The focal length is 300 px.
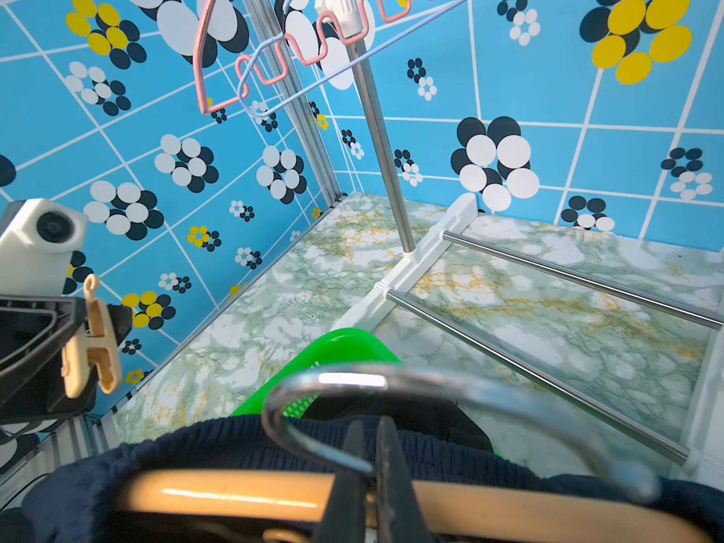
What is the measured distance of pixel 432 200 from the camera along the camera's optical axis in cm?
70.1

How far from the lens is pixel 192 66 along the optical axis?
582 millimetres

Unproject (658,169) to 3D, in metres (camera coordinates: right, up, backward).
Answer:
(0.401, 0.129, -0.413)

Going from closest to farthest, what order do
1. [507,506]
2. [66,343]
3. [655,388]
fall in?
[507,506], [66,343], [655,388]

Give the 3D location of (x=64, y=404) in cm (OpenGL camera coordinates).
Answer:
(-18.2, -7.6, -18.4)

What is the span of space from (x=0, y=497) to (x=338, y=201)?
856 mm

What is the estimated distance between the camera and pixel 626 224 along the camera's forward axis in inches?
18.83

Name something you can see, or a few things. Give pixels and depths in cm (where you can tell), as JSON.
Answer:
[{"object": "wooden bar", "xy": [234, 497], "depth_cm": 9.9}, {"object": "clothespin", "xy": [93, 348], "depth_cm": 16.9}, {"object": "metal hook", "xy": [424, 382]}, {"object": "navy waistband", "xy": [212, 447]}]

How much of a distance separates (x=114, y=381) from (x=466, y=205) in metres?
0.57

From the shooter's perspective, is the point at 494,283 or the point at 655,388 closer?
the point at 655,388

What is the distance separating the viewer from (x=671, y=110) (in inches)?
14.55

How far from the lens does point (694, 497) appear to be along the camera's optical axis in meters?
0.10

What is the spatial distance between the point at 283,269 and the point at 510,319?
18.86 inches

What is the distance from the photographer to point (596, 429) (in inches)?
13.13

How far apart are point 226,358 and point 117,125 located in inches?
17.13

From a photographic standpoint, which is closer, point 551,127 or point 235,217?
point 551,127

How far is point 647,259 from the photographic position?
0.45 m

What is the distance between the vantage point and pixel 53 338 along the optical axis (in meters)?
0.16
